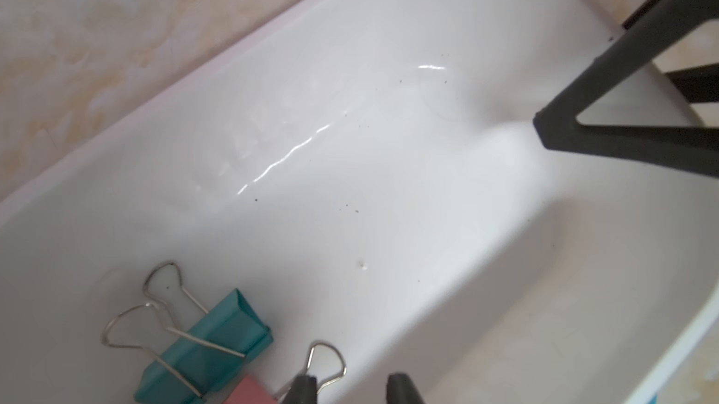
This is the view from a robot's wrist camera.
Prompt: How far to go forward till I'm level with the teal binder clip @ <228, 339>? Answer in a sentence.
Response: For the fingertips to be even with the teal binder clip @ <228, 339>, the arm must advance 38 mm.

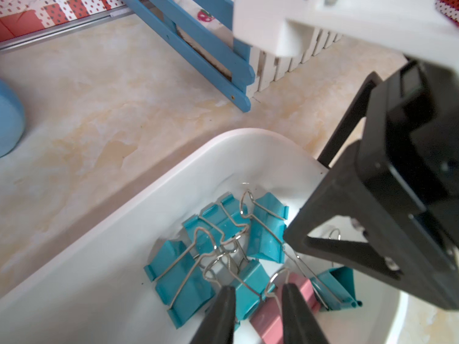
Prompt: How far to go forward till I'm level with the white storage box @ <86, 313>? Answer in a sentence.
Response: For the fingertips to be even with the white storage box @ <86, 313>, the arm must advance 25 mm.

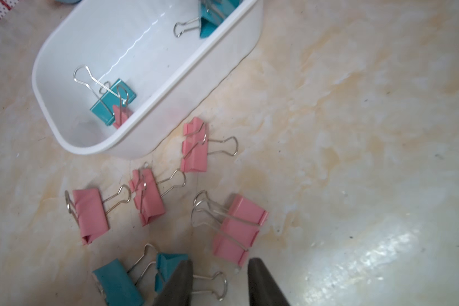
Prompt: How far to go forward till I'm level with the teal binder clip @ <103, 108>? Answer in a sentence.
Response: For the fingertips to be even with the teal binder clip @ <103, 108>, the arm must advance 170 mm.

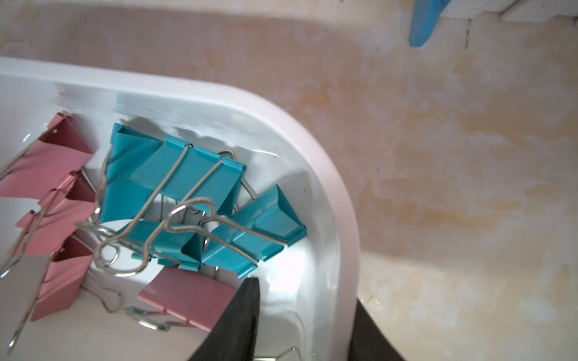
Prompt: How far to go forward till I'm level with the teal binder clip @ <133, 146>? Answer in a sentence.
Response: For the fingertips to be even with the teal binder clip @ <133, 146>, the arm must advance 64 mm.

